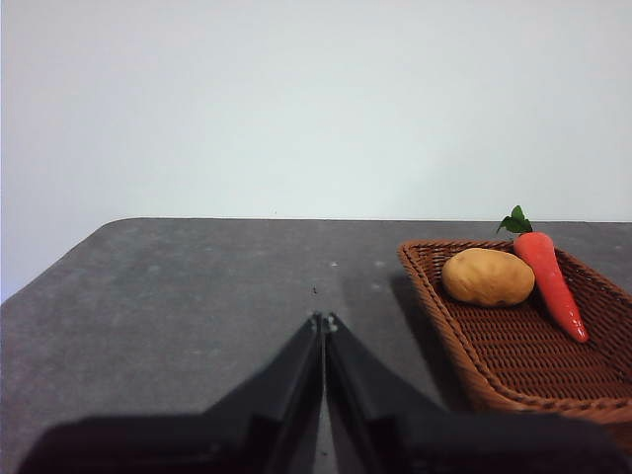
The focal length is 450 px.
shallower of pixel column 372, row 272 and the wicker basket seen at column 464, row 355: the wicker basket seen at column 464, row 355
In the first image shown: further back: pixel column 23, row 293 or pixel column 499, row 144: pixel column 499, row 144
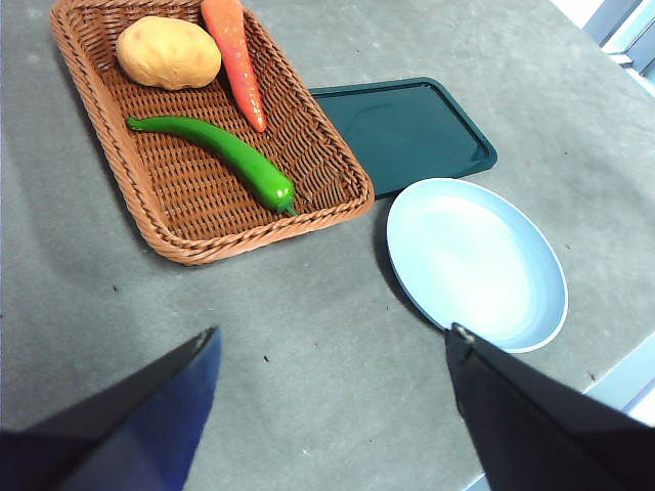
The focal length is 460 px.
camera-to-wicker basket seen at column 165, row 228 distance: 31.1 centimeters
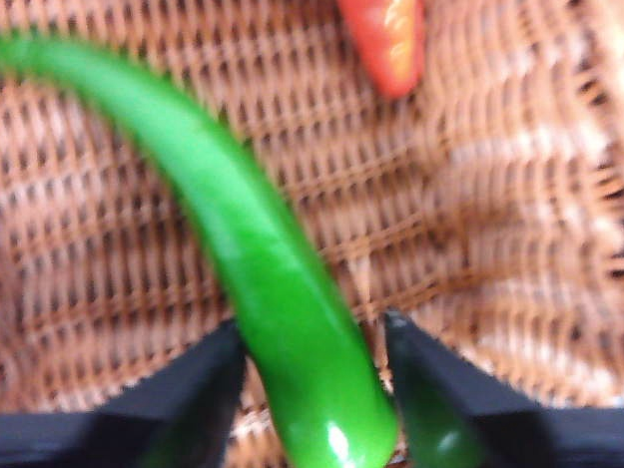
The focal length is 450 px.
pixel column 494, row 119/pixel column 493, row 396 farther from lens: pixel column 494, row 119
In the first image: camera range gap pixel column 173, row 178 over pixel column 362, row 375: 66.6 centimeters
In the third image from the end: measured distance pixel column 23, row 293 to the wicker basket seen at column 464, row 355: 47.6 centimeters
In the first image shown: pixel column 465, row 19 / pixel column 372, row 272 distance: 43.7 centimeters
